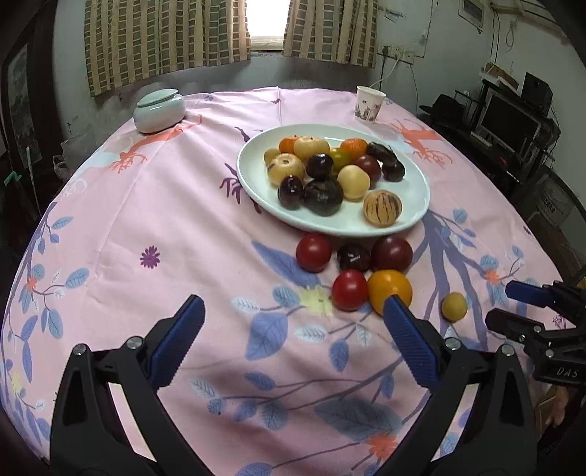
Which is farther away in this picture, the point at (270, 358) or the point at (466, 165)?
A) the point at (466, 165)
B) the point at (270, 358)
A
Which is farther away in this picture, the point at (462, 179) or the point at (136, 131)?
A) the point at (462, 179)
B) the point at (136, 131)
B
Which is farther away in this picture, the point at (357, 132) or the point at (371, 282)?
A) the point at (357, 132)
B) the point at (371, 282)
A
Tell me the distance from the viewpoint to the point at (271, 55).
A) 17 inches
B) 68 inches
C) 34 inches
C
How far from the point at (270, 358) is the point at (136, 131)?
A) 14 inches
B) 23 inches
B
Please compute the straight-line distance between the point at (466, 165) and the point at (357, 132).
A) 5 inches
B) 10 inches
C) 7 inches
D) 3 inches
B
